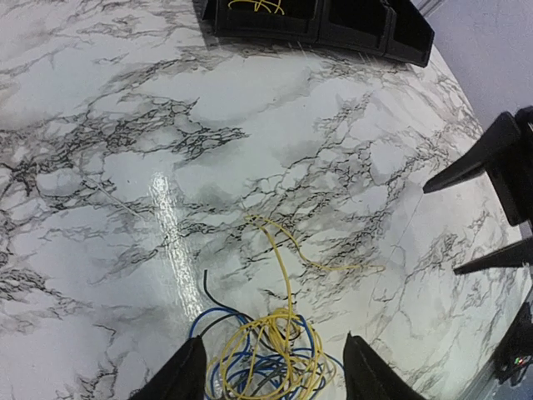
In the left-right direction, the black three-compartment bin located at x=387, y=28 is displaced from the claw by 6 inches right.
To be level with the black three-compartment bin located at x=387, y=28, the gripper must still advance 13 inches.
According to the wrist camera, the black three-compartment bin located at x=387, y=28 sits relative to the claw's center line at 7 inches up.
